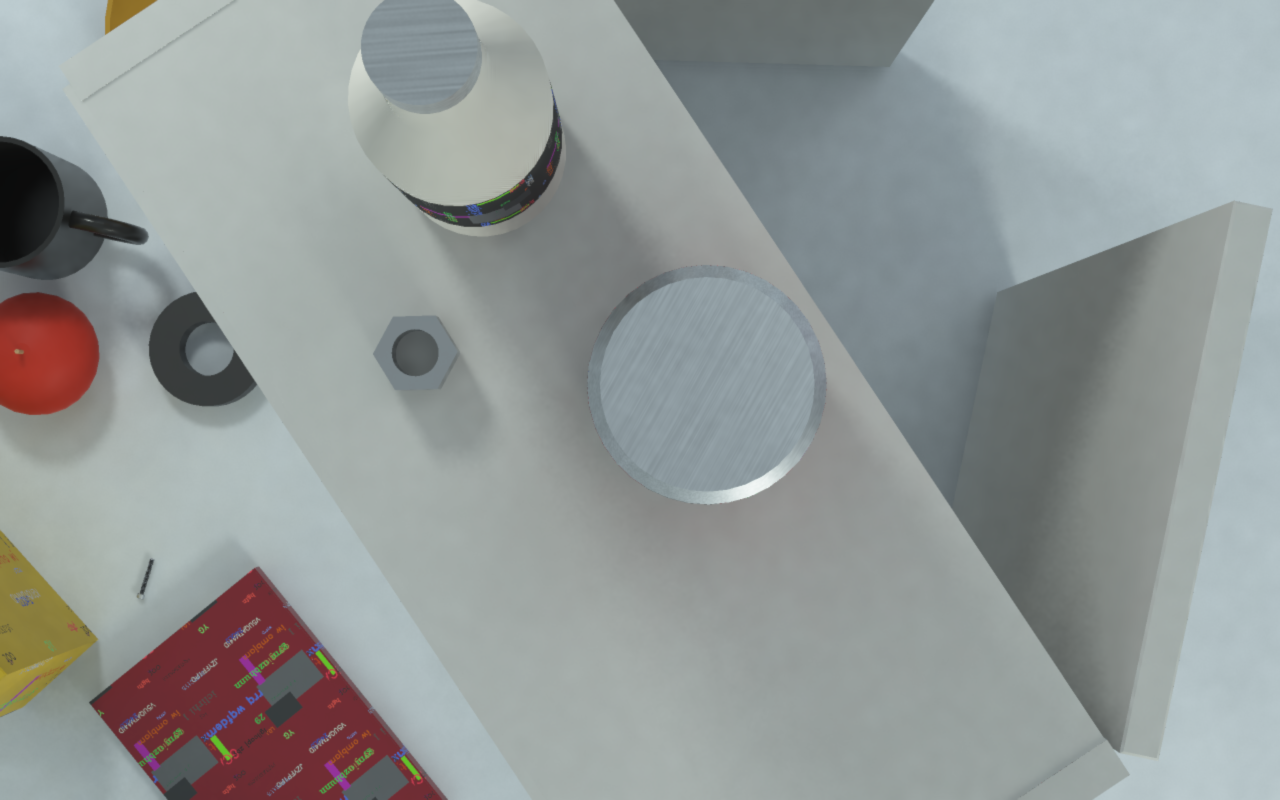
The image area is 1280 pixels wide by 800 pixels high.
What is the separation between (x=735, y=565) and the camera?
32.91 inches

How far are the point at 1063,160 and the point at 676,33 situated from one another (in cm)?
25.9

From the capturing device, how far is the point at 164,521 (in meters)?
1.405

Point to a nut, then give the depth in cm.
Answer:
[394, 338], 82.3 cm

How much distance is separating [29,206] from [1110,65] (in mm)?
648

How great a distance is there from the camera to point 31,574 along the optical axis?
4.551 feet

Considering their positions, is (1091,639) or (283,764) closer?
(1091,639)

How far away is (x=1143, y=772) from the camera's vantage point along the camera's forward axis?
4.599 ft

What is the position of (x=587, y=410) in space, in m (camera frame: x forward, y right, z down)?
(0.837, -0.019, 0.004)

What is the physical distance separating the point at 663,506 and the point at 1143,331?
23.3 centimetres

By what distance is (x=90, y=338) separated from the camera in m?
1.365

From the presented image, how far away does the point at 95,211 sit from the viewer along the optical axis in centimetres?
137.6

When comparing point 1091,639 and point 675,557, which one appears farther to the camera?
point 1091,639

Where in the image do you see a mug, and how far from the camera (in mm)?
(39,214), 1403 mm

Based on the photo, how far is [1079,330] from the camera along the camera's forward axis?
3.596ft

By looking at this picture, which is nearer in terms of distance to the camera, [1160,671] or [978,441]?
[1160,671]

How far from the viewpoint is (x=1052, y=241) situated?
140.6 centimetres

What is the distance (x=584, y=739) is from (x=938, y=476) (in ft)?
1.990

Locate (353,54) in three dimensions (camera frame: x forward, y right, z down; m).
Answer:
(0.838, -0.102, -0.122)
